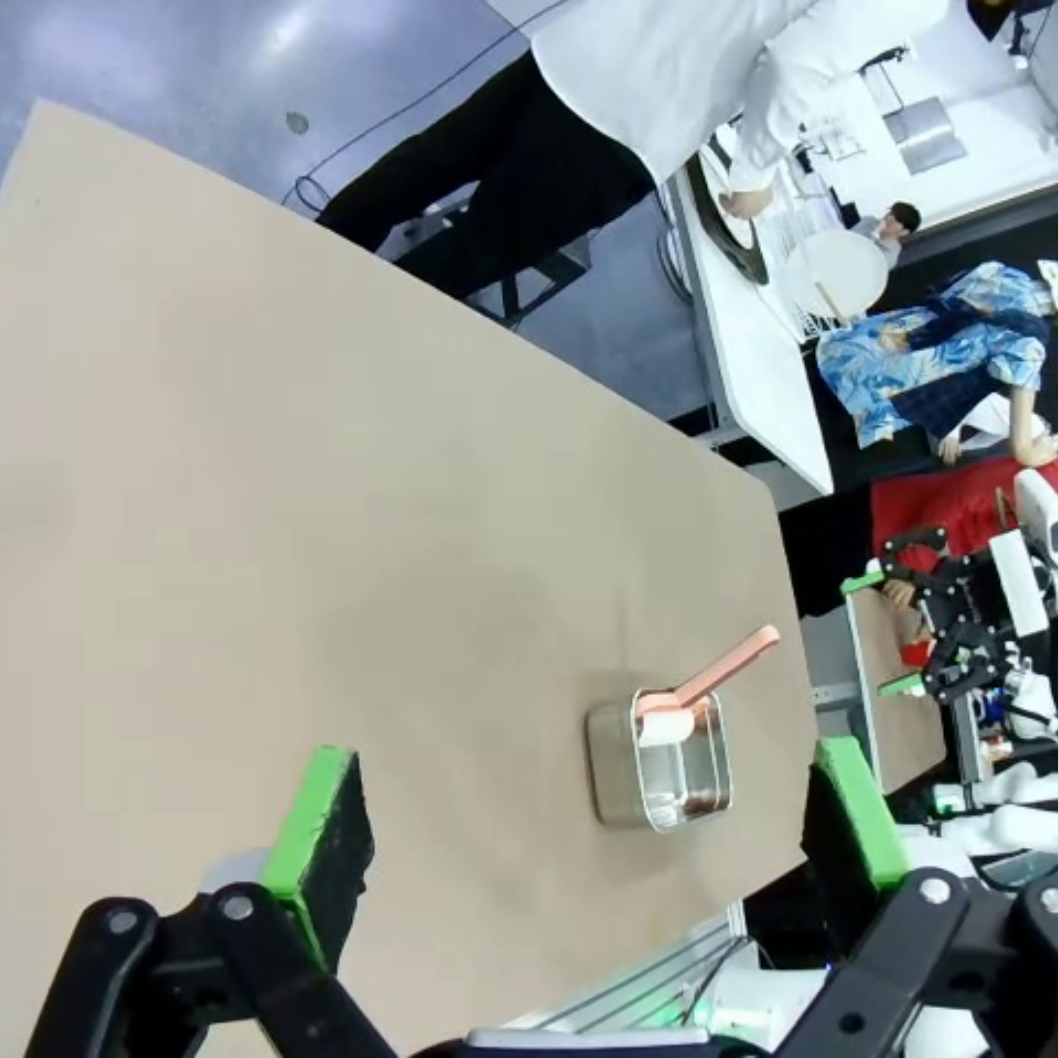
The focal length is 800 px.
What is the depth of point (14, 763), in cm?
29.1
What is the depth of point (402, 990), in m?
0.436
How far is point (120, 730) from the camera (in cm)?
34.4
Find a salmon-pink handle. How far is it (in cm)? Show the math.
Pixel: (765, 638)
Endpoints: (676, 702), (777, 630)
Size in the image = √((777 − 676)² + (702 − 630)²) = 124 px
Real size ≈ 11.0 cm
Depth = focal length × real size ÷ size in the image = 800 × 11.0 ÷ 124 = 71.0 cm
